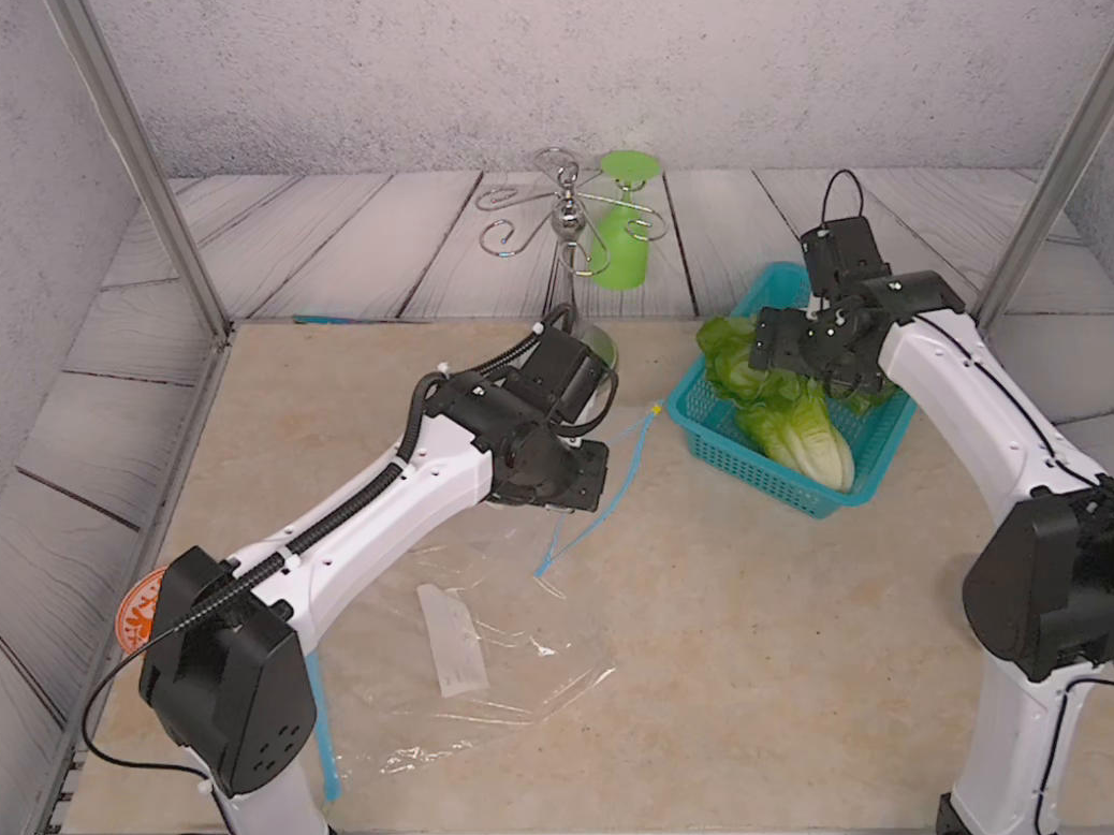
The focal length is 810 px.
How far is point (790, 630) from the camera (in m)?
0.920
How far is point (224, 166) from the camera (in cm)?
107.4
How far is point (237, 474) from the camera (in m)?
1.066
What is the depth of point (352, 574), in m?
0.495
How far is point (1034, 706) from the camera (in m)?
0.566
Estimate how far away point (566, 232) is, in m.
0.986
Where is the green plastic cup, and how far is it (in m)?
(619, 244), 1.083 m
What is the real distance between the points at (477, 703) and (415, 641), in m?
0.098
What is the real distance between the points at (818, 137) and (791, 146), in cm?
3.4
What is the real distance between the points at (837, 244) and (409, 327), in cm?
71.3
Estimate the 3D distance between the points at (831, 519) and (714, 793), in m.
0.362
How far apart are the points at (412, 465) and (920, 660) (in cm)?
66.1
